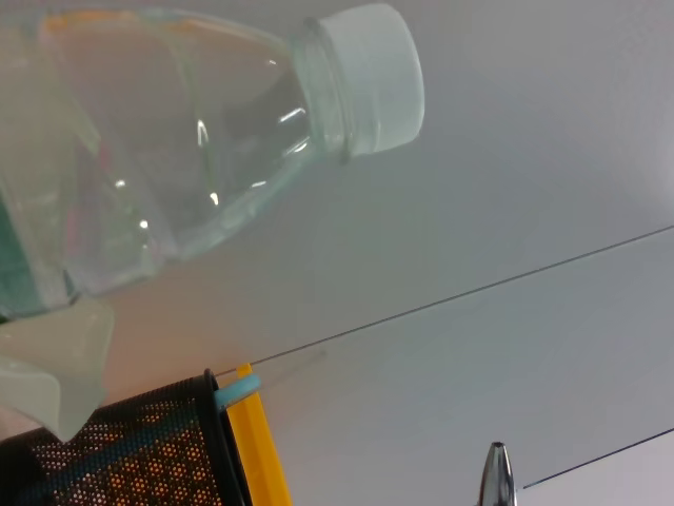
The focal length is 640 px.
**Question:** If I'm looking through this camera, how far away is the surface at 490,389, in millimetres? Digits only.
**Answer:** 673

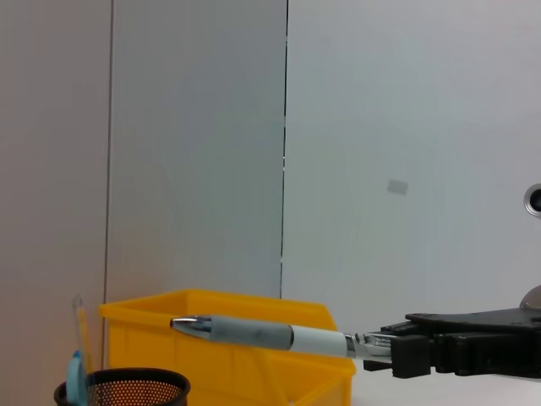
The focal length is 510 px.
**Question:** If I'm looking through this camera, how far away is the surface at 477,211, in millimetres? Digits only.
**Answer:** 760

